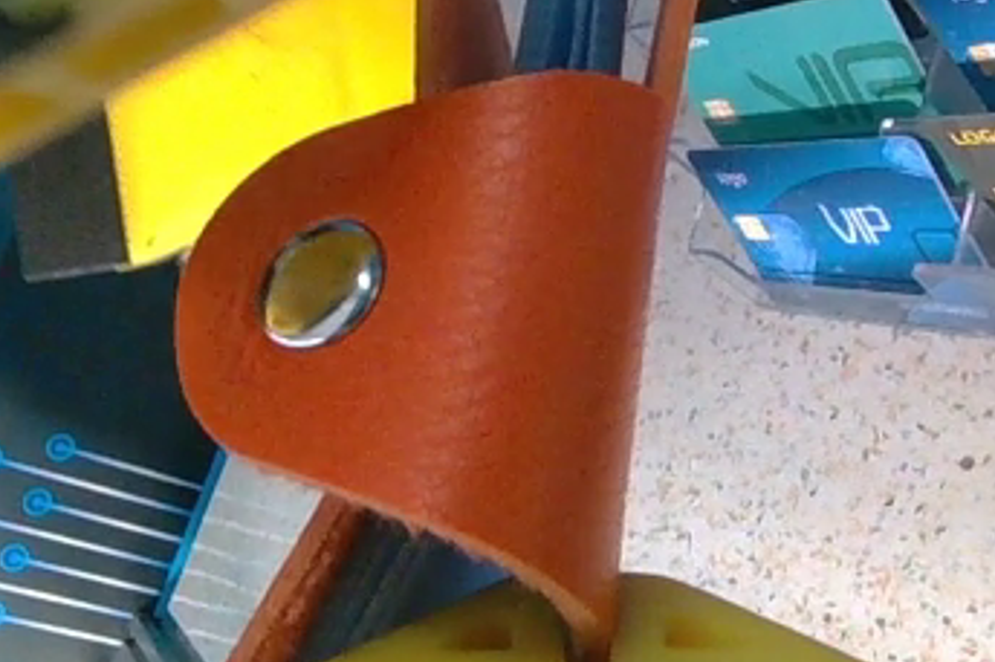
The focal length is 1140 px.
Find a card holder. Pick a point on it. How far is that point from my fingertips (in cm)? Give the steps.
Where the fingertips would meet: pixel (593, 640), depth ~ 9.3 cm
Card holder: pixel (487, 296), depth ~ 7.8 cm
Forward = object depth - fingertip depth = 7.8 - 9.3 = -1.5 cm
Right of the fingertips ~ -0.8 cm
Down from the fingertips ~ -2.9 cm
Total distance = sqrt(forward**2 + right**2 + down**2) = sqrt((-1.5)**2 + (-0.8)**2 + (-2.9)**2) = 3.4 cm
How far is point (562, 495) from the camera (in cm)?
7.7
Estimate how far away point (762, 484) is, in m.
0.310
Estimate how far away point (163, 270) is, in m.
0.780
